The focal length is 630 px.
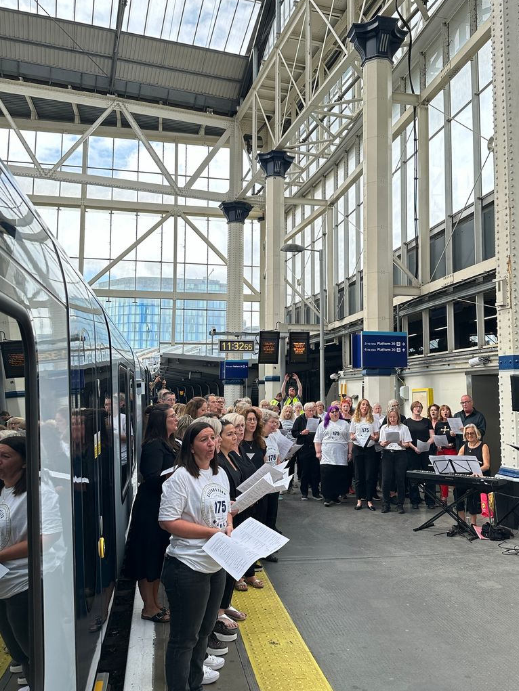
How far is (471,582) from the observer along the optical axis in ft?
21.2

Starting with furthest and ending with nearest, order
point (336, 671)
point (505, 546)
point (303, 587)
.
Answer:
1. point (505, 546)
2. point (303, 587)
3. point (336, 671)

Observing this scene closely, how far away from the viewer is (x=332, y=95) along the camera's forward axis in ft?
80.7

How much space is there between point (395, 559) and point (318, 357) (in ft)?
62.0

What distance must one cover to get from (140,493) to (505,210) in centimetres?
707

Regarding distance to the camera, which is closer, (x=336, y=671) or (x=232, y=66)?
(x=336, y=671)

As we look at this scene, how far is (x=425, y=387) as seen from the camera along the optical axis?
49.2 ft

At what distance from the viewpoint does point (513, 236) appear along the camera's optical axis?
367 inches

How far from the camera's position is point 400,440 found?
10193 millimetres

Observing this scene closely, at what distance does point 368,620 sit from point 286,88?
26.2 metres

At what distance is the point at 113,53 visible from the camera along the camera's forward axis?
94.2 ft

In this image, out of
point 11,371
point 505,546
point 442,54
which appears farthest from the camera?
point 442,54

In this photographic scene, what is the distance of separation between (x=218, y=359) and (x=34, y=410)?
2867cm

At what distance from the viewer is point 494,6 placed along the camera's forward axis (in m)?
9.80

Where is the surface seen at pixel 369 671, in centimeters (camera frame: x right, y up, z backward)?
(78, -230, -449)

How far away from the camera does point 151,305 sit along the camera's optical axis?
35674 mm

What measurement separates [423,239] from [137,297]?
69.7ft

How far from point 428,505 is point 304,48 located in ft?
63.7

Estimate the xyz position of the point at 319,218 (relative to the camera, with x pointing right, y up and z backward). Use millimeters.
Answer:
(2547, 5410, -26424)

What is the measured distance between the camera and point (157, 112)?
3067 centimetres

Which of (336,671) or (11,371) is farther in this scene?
(336,671)

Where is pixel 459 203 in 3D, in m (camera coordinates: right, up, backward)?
(4.57, 3.26, -14.10)
